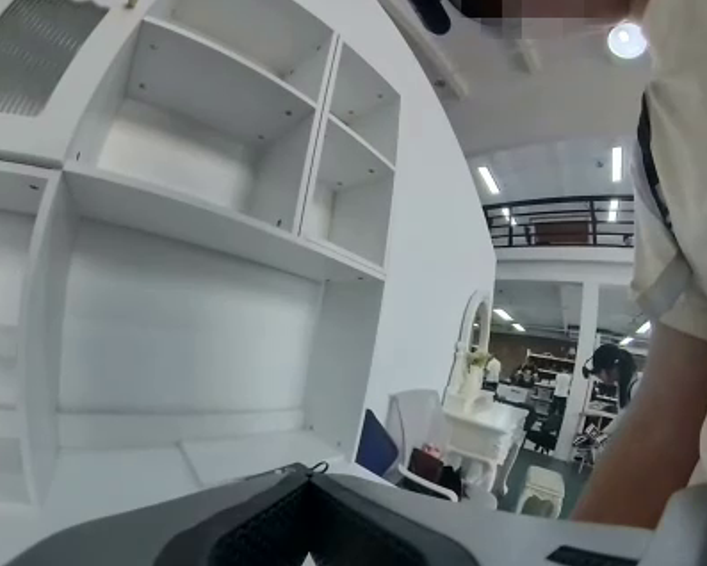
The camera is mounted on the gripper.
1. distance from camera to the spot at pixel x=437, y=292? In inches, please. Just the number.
59.4
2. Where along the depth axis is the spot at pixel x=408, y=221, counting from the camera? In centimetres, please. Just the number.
128.4
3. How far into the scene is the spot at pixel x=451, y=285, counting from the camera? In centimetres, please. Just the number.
166.0
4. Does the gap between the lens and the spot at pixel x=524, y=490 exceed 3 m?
Nope
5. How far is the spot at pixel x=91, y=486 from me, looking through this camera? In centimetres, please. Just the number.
24.1
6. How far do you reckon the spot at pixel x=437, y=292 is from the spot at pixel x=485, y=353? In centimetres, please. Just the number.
67.4
